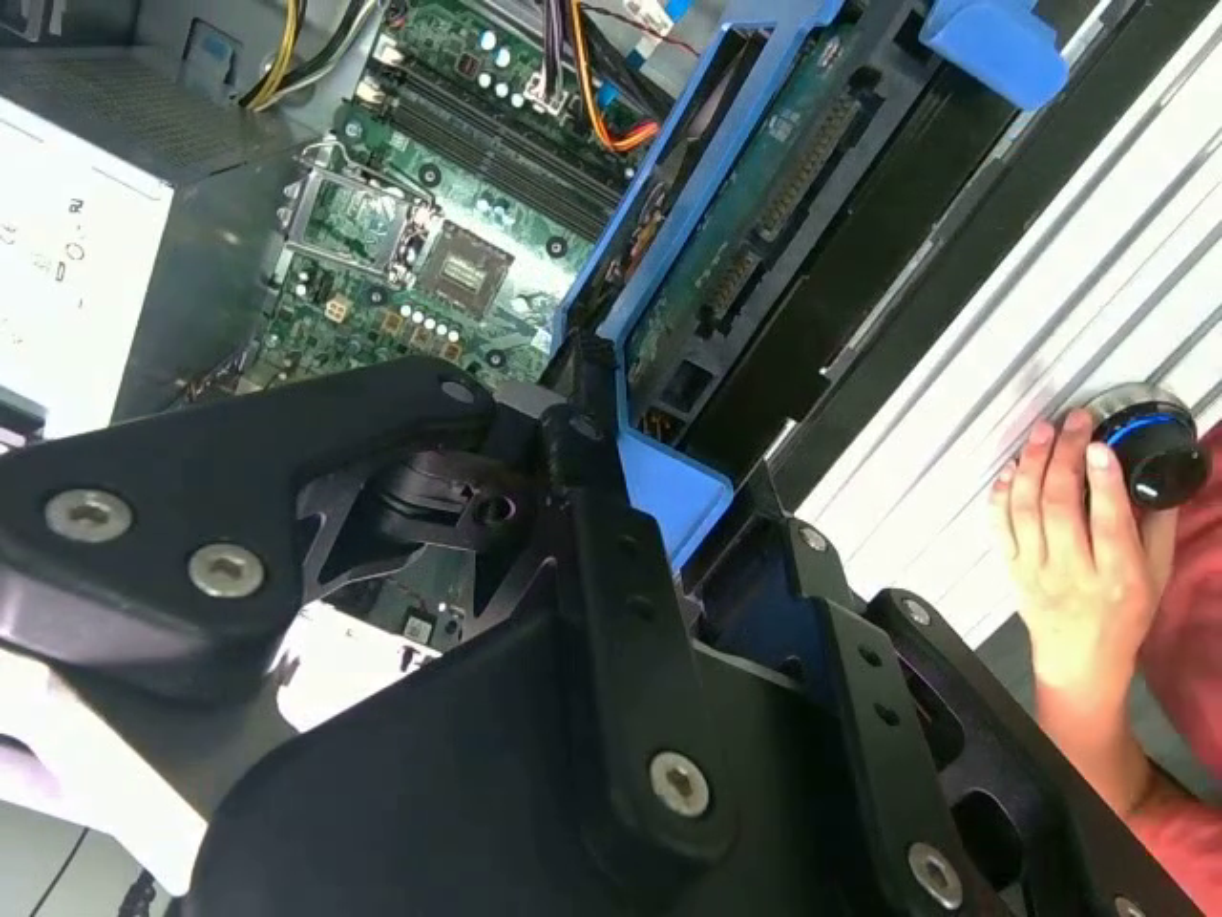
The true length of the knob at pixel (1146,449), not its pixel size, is 8 cm.
